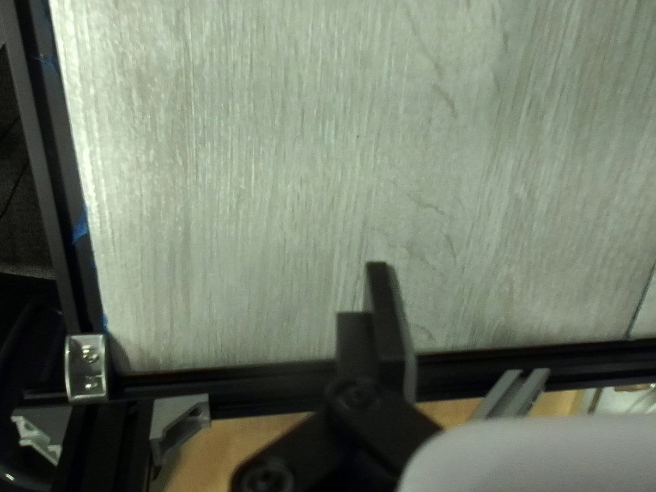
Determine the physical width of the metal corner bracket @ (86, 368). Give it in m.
0.021 meters.
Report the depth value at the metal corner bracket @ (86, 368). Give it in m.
0.304 meters.
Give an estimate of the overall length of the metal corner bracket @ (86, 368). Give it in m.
0.035 meters.
